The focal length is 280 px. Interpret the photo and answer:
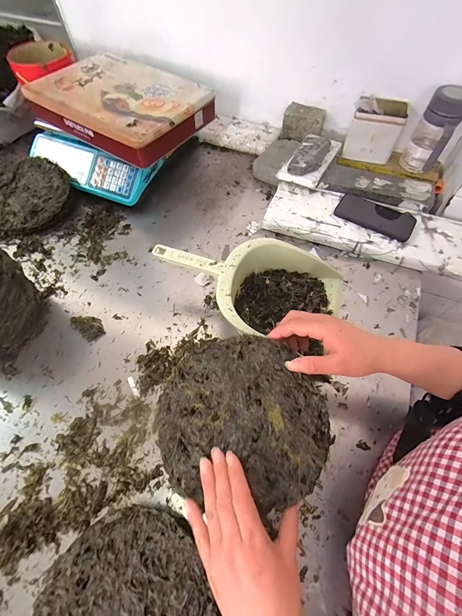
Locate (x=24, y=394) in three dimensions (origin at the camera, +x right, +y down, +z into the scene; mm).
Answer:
(-344, 145, 468)

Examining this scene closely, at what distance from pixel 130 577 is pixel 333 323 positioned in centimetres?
38.1

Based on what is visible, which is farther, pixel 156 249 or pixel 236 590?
pixel 156 249

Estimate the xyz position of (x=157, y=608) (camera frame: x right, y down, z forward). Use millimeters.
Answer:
(-82, 337, 314)

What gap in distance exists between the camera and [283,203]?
682mm

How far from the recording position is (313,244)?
65.4cm

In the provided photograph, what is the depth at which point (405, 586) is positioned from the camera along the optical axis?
0.640 ft

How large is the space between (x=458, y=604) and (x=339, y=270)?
0.513 metres

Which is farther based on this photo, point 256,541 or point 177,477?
point 177,477

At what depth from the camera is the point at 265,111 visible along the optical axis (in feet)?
2.852

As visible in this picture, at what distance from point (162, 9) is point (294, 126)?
504 millimetres

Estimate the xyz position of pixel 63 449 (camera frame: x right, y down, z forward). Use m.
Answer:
(-0.253, 0.214, 0.423)

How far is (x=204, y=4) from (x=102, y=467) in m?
1.072

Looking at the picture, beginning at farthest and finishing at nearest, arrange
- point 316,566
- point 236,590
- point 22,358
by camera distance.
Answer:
point 22,358 > point 316,566 > point 236,590

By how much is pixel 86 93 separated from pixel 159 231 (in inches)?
14.75

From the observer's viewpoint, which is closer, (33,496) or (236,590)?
(236,590)

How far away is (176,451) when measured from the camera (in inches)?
12.59

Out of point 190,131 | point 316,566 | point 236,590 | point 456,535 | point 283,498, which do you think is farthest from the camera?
point 190,131

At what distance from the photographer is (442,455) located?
0.768 ft

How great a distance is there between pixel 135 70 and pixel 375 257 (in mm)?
779

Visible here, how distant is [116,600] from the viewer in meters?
0.319

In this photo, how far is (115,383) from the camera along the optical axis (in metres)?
0.476

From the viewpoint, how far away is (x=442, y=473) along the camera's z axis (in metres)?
0.223
